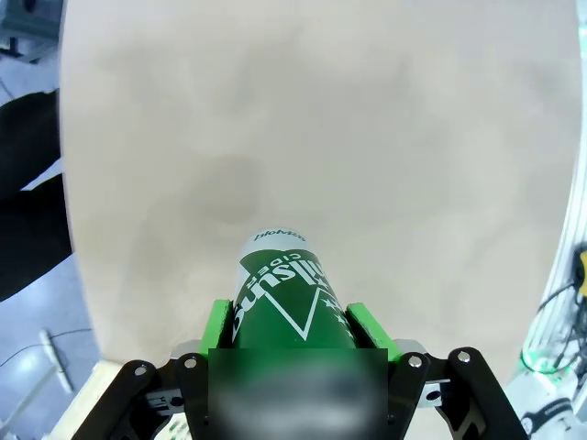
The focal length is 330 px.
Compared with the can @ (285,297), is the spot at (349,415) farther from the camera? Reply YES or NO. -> NO.
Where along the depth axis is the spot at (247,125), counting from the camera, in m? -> 0.292 m.
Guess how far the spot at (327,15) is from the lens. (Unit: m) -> 0.255 m.
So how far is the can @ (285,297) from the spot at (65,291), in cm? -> 170.6 cm.
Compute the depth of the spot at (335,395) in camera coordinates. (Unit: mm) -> 81 mm.
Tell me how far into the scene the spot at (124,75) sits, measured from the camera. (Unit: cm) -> 27.7 cm.
